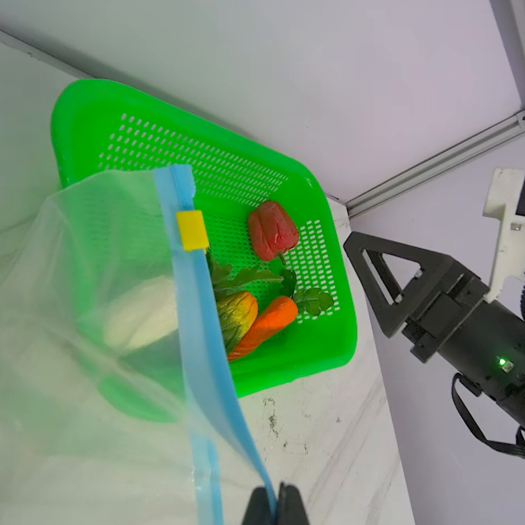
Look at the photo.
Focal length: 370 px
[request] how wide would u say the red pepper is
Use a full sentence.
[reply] The width across the red pepper works out to 0.062 m.
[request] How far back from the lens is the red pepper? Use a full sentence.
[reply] The red pepper has a depth from the camera of 0.510 m.
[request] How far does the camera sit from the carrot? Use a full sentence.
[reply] The camera depth at the carrot is 0.487 m.
